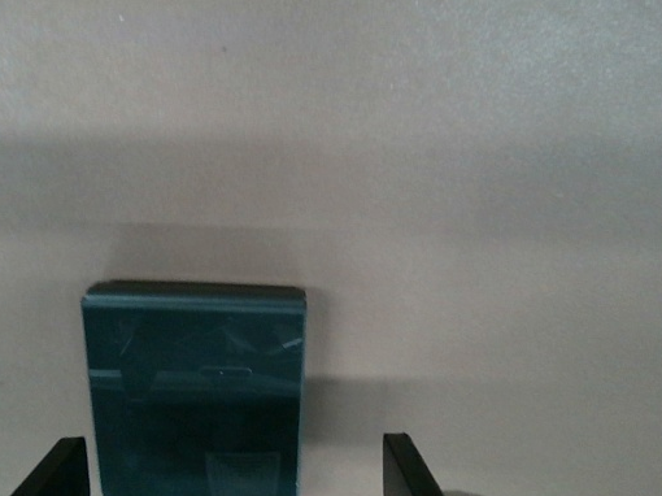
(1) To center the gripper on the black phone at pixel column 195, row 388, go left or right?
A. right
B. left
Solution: B
